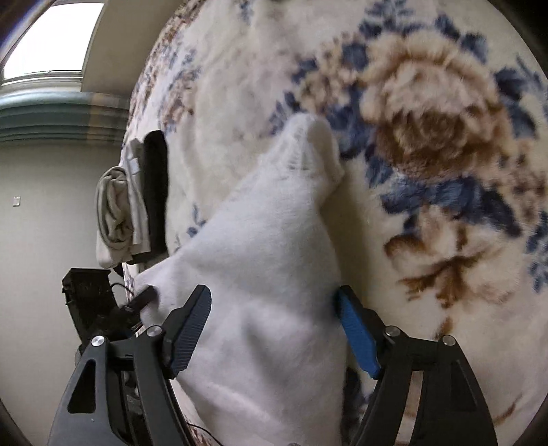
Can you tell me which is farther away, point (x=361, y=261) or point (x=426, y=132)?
Point (x=361, y=261)
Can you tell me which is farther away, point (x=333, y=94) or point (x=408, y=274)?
Point (x=333, y=94)
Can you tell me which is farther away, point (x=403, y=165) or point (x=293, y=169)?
Point (x=293, y=169)
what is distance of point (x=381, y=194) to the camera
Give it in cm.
Approx. 11.5 centimeters
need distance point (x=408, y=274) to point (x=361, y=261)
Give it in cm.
Approx. 3.3 centimeters
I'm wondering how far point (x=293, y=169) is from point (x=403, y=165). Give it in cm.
Approx. 6.8 centimeters
